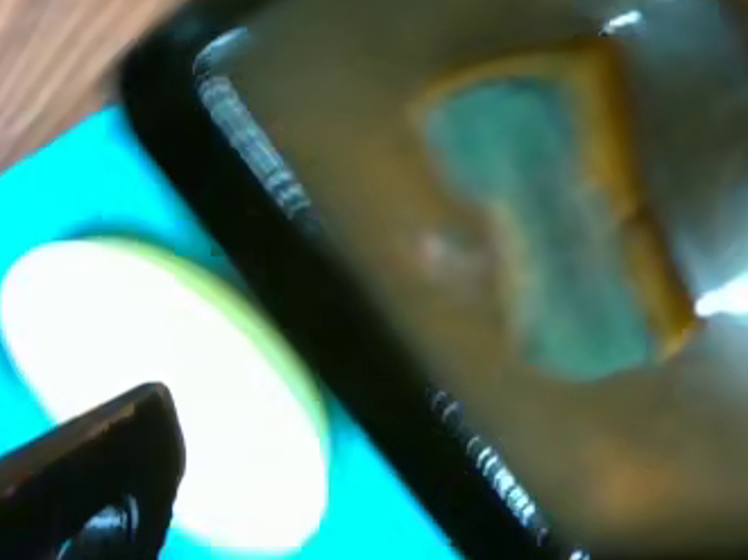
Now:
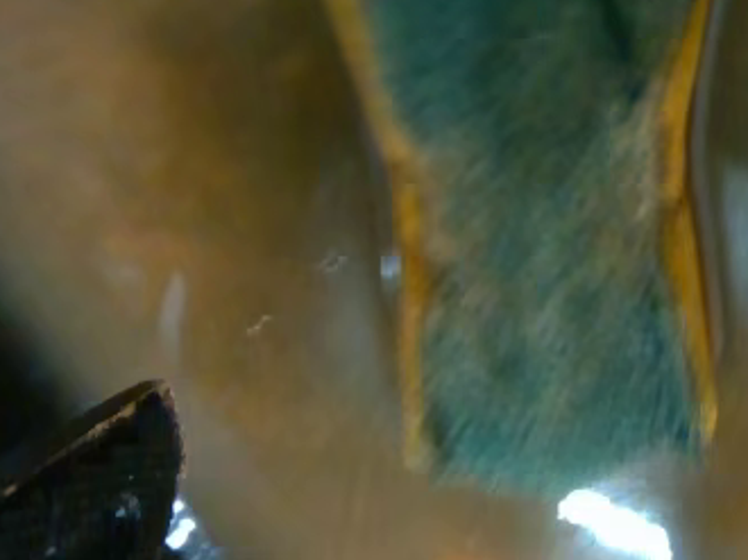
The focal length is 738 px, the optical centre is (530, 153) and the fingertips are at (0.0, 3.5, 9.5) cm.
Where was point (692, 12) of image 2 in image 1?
[596, 132]
